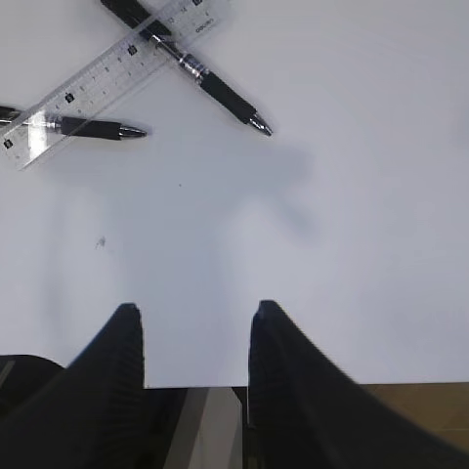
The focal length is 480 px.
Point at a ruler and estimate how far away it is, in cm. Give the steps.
Location: (120, 70)
Endpoints: (100, 56), (128, 93)
Apparent span = √((128 − 100)² + (93 − 56)²) = 46 px
Actual span ≈ 2.9 cm
Distance = focal length × actual span / apparent span = 480 × 2.9 / 46 = 30.3 cm
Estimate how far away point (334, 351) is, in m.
0.30
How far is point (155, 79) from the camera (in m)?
0.31
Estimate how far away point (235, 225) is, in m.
0.30
